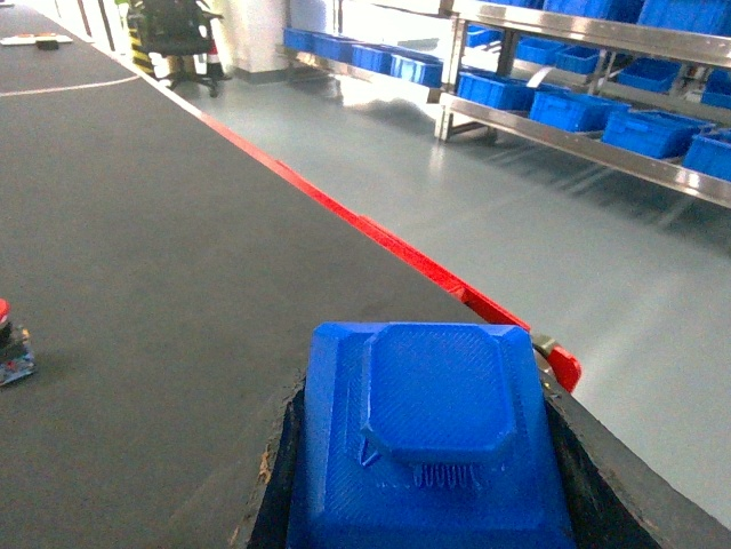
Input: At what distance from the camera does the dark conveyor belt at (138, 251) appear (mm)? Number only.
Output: 624
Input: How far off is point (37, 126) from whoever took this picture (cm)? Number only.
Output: 97.9
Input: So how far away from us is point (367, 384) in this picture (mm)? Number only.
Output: 76
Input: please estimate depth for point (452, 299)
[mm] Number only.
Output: 577
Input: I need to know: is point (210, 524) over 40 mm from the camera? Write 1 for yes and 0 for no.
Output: 1
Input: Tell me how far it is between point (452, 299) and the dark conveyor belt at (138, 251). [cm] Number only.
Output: 42.5
